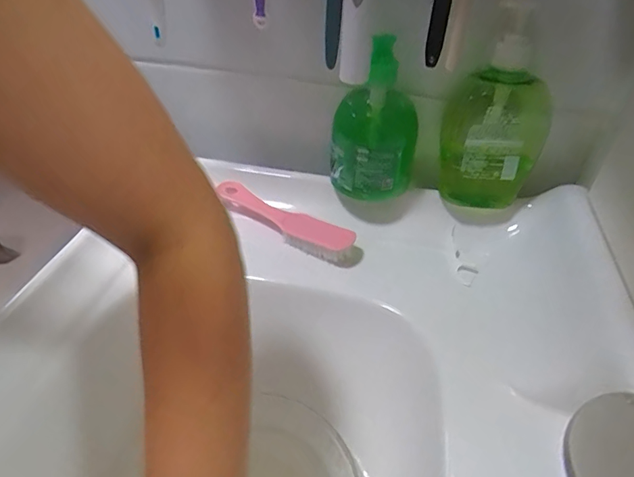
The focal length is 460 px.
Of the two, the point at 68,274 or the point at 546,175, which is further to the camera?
the point at 546,175

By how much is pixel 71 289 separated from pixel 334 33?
31.3 cm

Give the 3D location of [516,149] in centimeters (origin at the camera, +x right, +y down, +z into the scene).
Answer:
(19.5, -8.7, 45.0)

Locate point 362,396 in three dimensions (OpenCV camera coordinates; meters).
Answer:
(0.042, 0.145, 0.421)

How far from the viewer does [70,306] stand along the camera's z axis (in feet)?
1.344

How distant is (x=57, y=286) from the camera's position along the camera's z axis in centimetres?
40.6

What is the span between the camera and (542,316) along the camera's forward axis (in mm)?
380

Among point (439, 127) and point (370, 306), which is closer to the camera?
point (370, 306)

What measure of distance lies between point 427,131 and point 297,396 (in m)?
0.317

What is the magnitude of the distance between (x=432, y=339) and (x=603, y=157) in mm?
269

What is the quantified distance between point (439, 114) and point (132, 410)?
0.417m

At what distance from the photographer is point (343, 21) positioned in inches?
14.75

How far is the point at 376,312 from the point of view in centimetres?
42.7

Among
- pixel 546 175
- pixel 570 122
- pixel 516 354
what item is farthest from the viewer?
pixel 546 175

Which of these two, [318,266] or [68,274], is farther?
[318,266]

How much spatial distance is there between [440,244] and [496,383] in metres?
0.164

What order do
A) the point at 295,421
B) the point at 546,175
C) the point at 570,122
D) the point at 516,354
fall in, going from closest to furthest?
the point at 516,354, the point at 295,421, the point at 570,122, the point at 546,175

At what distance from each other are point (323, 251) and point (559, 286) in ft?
0.697

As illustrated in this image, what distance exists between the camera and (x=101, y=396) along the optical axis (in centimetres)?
40.8

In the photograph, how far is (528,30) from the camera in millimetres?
398

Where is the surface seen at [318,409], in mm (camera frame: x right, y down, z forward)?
(1, 150, 403)

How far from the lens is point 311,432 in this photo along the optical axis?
40.0 cm

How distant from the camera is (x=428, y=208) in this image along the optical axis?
0.499 meters
